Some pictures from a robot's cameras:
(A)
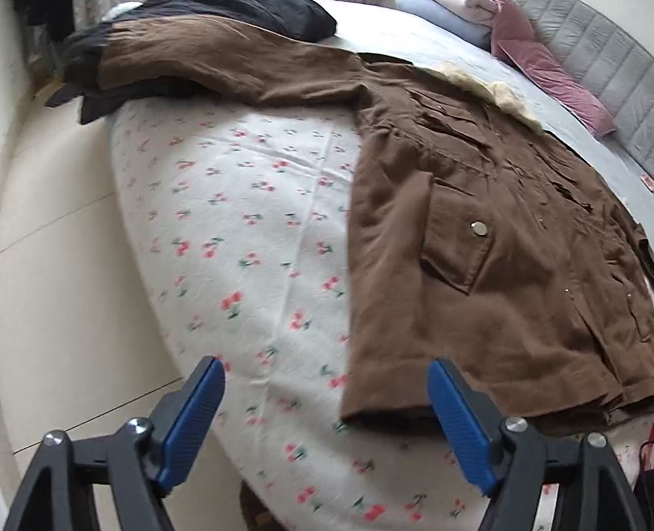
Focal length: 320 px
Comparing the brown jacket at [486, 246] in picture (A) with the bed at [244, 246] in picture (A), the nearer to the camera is the bed.
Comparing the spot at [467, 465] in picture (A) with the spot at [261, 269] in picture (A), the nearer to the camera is the spot at [467, 465] in picture (A).
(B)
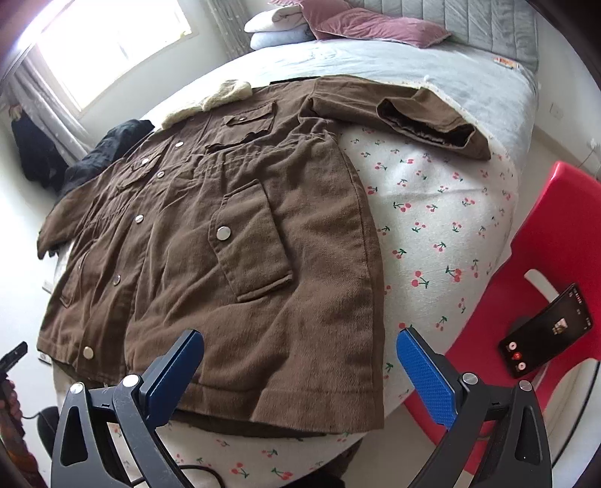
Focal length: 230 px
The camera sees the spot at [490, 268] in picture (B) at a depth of 16.5 centimetres.
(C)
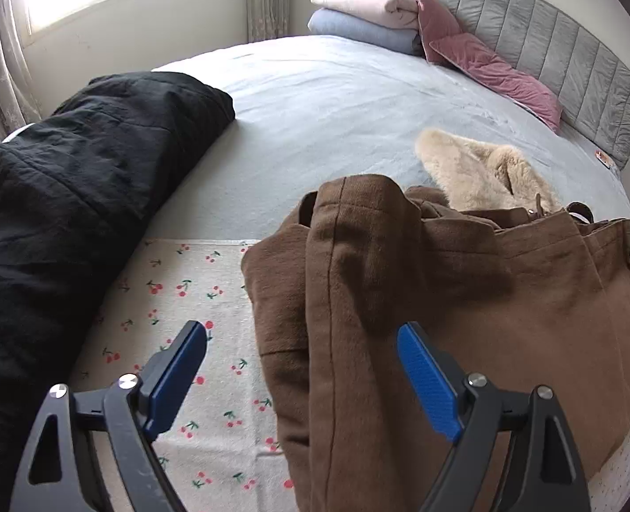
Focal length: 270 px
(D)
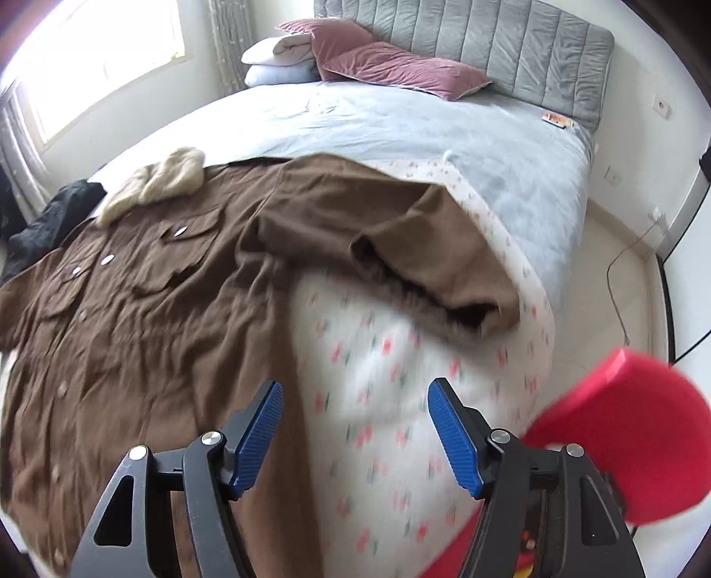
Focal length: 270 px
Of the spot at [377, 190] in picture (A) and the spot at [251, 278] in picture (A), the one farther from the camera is the spot at [377, 190] in picture (A).
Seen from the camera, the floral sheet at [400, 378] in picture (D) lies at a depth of 21.4 centimetres.
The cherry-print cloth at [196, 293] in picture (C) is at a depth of 20.0 centimetres.
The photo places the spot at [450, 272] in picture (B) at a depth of 16.9 centimetres.
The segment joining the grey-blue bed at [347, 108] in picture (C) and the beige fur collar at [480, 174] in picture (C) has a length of 28.5 centimetres.
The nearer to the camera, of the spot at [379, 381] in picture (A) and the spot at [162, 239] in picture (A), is the spot at [379, 381] in picture (A).
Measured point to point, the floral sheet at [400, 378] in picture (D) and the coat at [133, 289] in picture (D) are 33.2 centimetres apart.
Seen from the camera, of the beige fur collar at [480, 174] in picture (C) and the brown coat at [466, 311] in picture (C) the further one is the beige fur collar.
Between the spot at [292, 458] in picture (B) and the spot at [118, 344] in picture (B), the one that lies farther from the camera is the spot at [118, 344] in picture (B).
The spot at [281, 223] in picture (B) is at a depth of 21.7 centimetres.
